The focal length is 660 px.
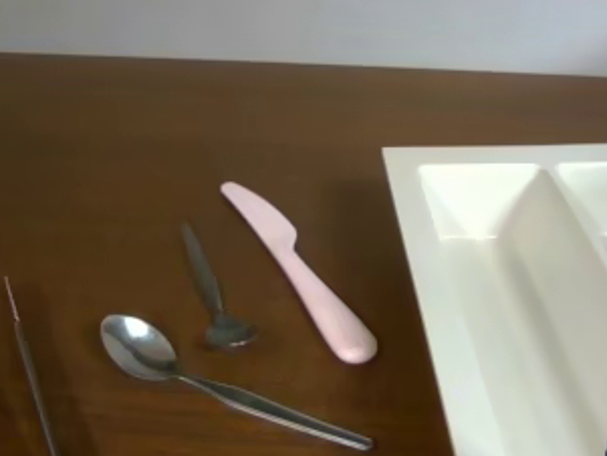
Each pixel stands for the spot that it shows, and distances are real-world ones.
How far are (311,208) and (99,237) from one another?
5.27 inches

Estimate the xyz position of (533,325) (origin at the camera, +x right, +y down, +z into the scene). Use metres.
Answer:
(0.121, 0.051, 0.345)

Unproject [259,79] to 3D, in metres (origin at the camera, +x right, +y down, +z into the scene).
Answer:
(-0.040, -0.133, 0.585)

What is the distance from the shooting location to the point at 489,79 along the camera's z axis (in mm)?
577

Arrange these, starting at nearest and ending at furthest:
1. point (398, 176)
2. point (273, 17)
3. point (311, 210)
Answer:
point (398, 176), point (311, 210), point (273, 17)

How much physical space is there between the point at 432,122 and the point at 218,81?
19.5 cm

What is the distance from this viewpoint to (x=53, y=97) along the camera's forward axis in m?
0.565

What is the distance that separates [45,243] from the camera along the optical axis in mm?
400

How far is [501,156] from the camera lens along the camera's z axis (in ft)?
1.240

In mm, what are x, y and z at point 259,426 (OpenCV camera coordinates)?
(-20, 88, 292)

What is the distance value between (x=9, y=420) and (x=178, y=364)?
0.079 m

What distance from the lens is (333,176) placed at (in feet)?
1.496

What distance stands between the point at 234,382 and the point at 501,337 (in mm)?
138

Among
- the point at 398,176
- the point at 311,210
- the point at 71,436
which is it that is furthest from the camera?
the point at 311,210

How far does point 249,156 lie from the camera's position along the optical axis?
1.568 feet

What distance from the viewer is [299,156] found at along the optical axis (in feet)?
1.565

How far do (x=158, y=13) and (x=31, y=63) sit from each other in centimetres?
13.4

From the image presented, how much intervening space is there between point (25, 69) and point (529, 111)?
45.8 cm

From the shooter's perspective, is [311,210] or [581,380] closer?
[581,380]

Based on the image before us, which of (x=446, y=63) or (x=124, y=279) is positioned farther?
(x=446, y=63)

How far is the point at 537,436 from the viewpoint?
291 mm

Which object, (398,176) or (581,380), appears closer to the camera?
(581,380)

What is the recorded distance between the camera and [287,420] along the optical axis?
29.4 cm
